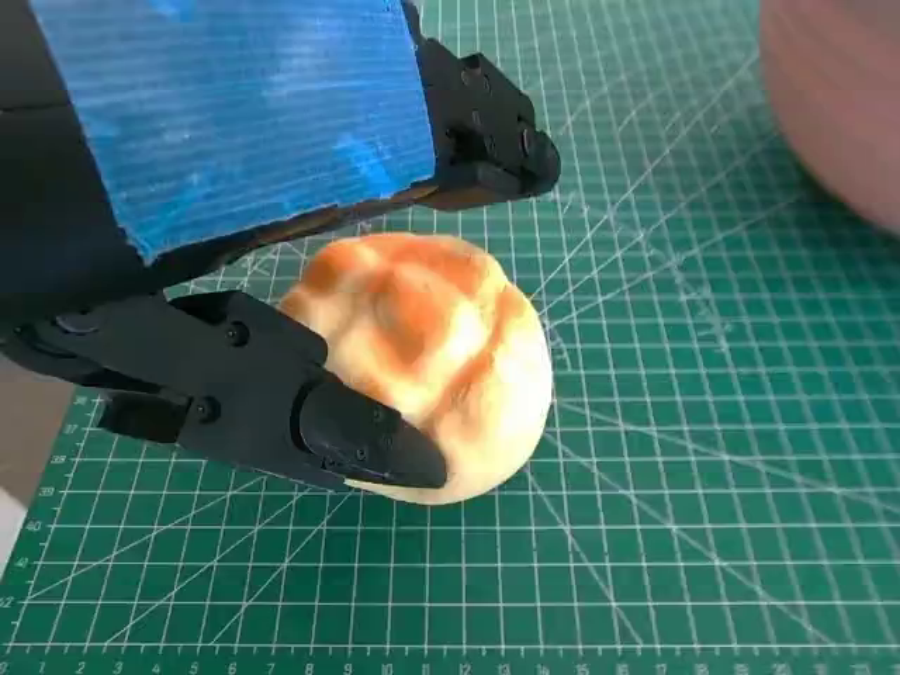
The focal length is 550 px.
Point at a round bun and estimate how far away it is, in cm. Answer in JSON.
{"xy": [429, 360], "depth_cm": 12.5}
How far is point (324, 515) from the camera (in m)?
0.151
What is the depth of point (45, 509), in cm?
15.4
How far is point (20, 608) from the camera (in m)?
0.141
